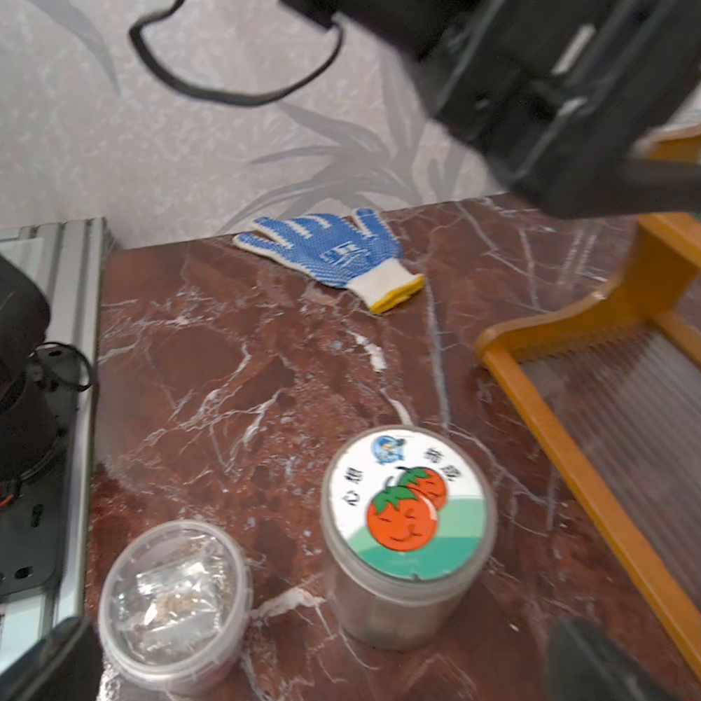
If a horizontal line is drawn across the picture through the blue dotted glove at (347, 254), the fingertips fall below it.
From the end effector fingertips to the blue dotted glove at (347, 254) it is 447 millimetres.
